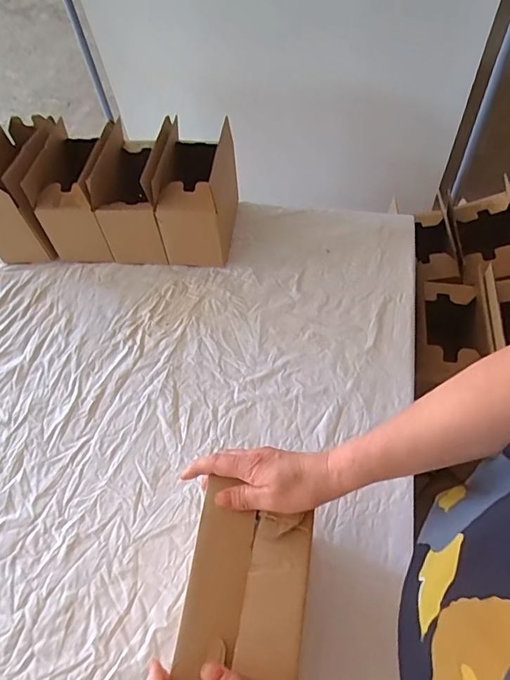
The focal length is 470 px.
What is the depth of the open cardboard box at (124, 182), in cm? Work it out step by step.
Endpoints: (119, 122), (116, 261)
Physical size ≈ 26.1 cm
Apparent size = √((119 - 116)² + (261 - 122)²) = 139 px
Depth = focal length · physical size / apparent size = 470 · 26.1 / 139 = 88.3 cm
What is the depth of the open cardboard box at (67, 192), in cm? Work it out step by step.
Endpoints: (58, 121), (60, 259)
Physical size ≈ 26.0 cm
Apparent size = √((60 - 58)² + (259 - 121)²) = 138 px
Depth = focal length · physical size / apparent size = 470 · 26.0 / 138 = 88.6 cm
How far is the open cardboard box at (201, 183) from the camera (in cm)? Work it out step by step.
Endpoints: (226, 117), (170, 264)
Physical size ≈ 29.3 cm
Apparent size = √((226 - 170)² + (264 - 117)²) = 157 px
Depth = focal length · physical size / apparent size = 470 · 29.3 / 157 = 87.7 cm
